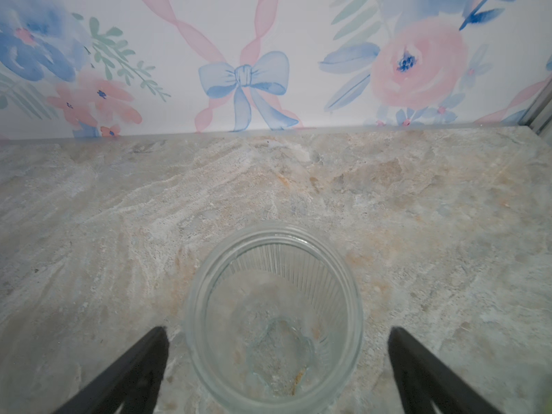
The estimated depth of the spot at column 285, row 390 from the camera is one hundred eighty-nine millimetres.
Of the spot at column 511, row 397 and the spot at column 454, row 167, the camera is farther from the spot at column 454, row 167.
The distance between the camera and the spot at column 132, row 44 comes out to three hundred forty-six millimetres.
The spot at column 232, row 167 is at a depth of three hundred fifty-four millimetres.
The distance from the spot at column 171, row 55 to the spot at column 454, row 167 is four hundred forty-nine millimetres.
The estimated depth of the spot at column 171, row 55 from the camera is three hundred fifty-six millimetres.
